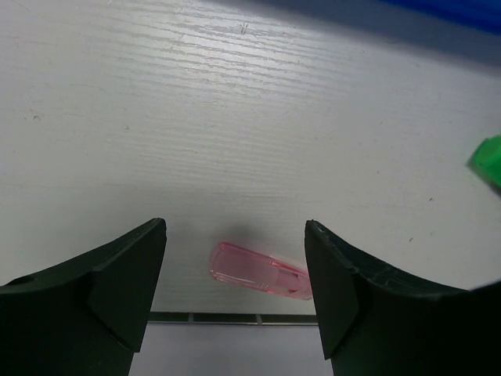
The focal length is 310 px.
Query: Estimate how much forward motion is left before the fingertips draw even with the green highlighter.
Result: The axial distance from the jaws to the green highlighter is 0.081 m.
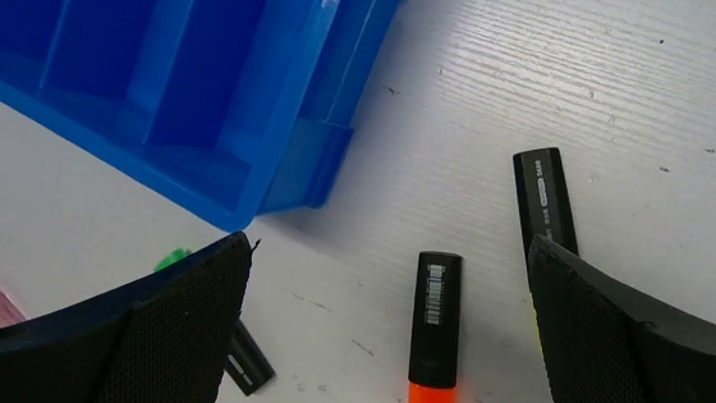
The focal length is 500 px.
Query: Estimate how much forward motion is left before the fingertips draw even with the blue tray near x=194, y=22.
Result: The axial distance from the jaws to the blue tray is 0.152 m.
